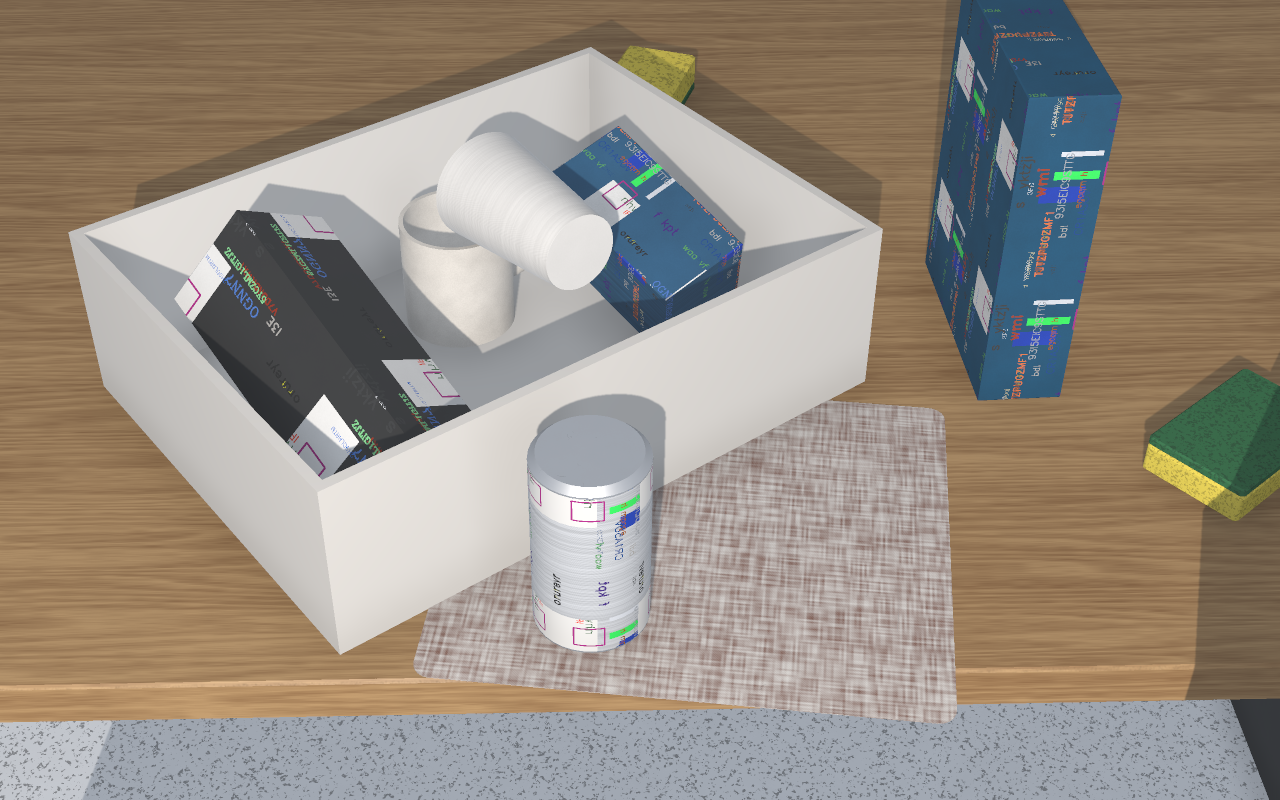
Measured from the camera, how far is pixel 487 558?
1001 mm

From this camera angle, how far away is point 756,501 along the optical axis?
1.063m

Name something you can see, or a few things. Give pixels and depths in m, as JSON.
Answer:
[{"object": "cup", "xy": [522, 211], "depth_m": 1.057}, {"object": "can", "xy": [590, 532], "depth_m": 0.903}]

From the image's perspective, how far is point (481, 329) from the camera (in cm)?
117.1

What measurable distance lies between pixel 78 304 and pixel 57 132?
0.805ft

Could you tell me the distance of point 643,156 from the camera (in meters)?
1.159

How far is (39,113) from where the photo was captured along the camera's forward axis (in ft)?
4.656

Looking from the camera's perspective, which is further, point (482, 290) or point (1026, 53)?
point (482, 290)

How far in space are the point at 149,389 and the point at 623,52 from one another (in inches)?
23.96

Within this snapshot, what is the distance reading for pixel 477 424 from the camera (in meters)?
0.937

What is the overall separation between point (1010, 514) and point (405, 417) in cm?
37.1

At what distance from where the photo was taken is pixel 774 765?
6.125 feet

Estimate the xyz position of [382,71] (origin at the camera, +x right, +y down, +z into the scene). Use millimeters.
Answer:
(-218, -278, 1481)

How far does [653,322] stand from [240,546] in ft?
0.996

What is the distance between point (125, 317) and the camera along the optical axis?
1041 mm

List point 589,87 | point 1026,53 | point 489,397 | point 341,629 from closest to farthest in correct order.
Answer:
point 341,629 < point 1026,53 < point 489,397 < point 589,87

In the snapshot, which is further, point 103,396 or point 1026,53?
point 103,396

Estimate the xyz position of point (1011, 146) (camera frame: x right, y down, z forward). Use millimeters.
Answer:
(221, -151, 1040)
